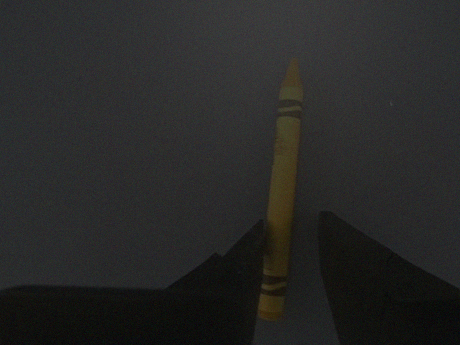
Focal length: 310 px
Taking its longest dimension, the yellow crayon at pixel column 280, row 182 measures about 9.4 centimetres.
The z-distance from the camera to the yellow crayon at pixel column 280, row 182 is 10.9 centimetres.
